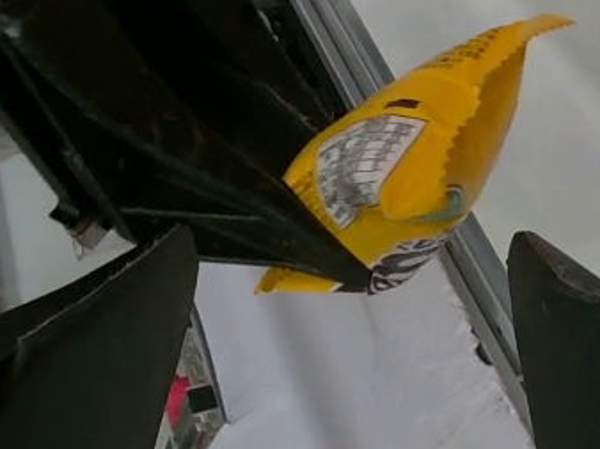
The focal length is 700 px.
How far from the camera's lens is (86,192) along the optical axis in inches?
8.92

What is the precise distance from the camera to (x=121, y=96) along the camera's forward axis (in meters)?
0.182

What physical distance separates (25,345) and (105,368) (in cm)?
1.9

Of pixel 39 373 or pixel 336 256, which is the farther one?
pixel 336 256

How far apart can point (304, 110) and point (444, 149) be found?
9.1 cm

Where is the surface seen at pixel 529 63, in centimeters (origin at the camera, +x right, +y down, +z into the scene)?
(11.0, -7.7, 31.7)

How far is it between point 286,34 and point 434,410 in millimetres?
288

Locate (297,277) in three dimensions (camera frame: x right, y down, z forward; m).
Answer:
(0.000, 0.017, 0.230)

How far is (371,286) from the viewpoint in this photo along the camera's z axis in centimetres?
21.0

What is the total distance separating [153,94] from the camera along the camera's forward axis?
0.613ft

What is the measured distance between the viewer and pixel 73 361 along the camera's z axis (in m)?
0.095

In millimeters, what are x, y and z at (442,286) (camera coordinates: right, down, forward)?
(84, 36, 404)

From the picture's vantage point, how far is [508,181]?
34.3cm

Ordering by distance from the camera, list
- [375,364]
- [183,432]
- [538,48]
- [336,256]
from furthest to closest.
[183,432] > [375,364] > [538,48] > [336,256]

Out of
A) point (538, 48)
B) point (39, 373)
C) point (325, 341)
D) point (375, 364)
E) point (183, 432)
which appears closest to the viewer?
point (39, 373)

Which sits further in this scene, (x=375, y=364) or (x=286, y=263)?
(x=375, y=364)

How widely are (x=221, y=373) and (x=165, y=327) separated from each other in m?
0.715

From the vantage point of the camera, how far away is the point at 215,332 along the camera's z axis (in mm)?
828

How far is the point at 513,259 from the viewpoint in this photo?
142 mm

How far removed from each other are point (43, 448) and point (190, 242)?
0.063 m

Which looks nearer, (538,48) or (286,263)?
(286,263)

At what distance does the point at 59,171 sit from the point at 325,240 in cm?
8.4

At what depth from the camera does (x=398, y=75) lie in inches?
16.43
